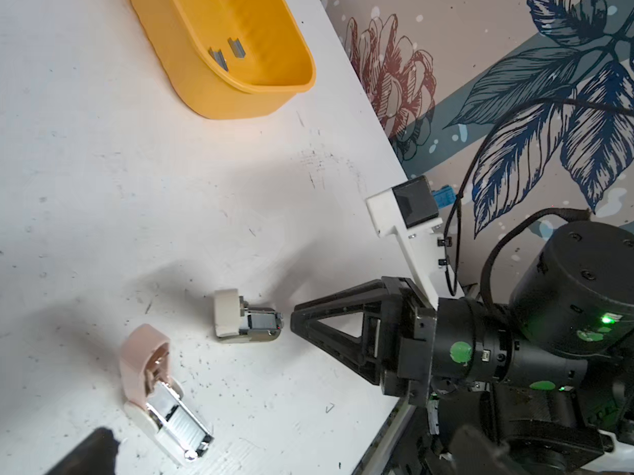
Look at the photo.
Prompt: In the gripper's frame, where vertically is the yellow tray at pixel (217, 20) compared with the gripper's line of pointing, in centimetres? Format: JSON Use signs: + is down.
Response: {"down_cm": -12.8}

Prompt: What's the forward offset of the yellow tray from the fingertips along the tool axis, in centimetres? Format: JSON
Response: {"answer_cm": 41.4}

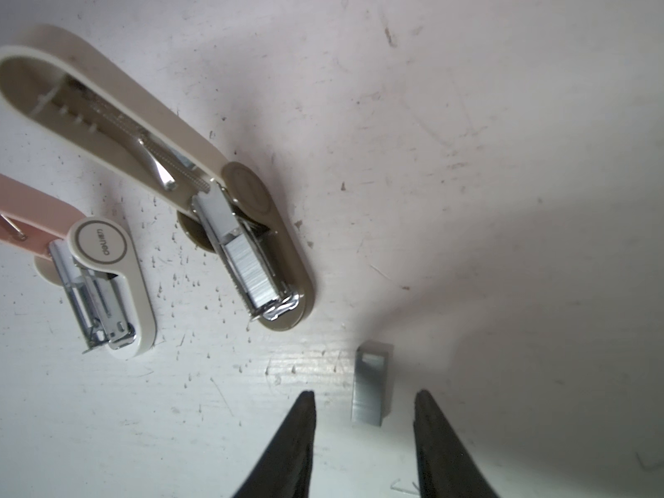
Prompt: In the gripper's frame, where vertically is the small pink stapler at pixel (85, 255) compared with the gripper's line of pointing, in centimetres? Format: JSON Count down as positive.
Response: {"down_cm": -2.7}

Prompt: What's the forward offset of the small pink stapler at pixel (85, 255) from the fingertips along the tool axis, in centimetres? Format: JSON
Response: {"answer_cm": 5.0}

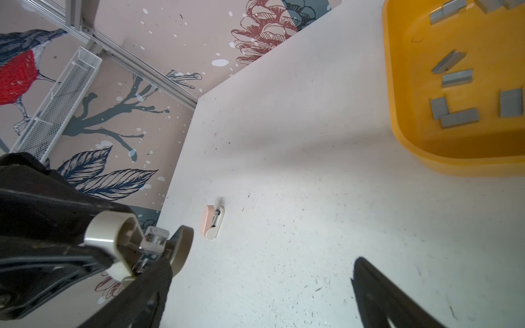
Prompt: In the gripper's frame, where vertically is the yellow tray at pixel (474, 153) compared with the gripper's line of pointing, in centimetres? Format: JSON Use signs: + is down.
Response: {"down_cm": -1.4}

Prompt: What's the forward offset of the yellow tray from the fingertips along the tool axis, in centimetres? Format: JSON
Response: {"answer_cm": 9.7}

